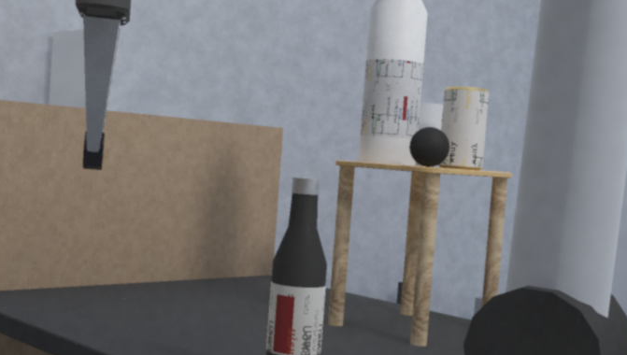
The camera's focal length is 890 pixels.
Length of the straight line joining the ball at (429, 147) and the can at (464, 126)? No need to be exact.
roughly 0.1 meters
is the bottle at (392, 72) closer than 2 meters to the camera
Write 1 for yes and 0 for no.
1
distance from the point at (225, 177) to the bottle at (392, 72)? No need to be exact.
roughly 0.5 meters
